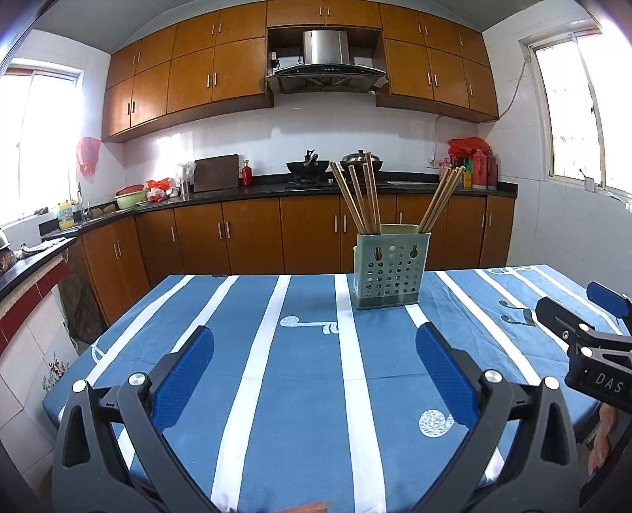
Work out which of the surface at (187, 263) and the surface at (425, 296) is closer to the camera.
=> The surface at (425, 296).
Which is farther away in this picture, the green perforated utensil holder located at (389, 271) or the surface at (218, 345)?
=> The green perforated utensil holder located at (389, 271).
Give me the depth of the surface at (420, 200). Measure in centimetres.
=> Roughly 152 cm.
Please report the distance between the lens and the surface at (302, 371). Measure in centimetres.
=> Roughly 30 cm.
